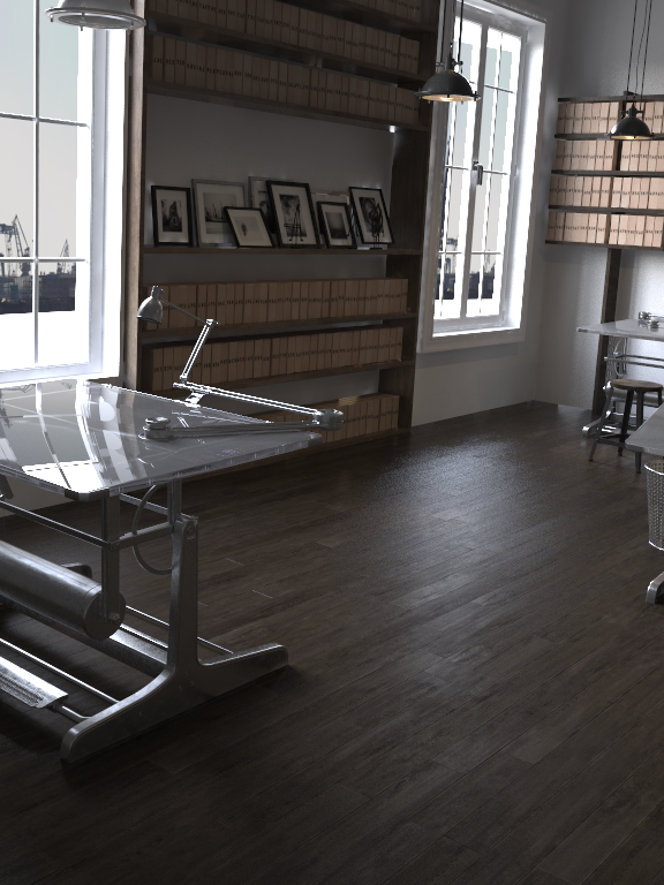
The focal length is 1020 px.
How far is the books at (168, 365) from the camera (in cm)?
548.3
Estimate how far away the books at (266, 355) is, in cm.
606.4
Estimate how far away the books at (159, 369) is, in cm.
542.6
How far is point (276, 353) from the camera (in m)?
6.090
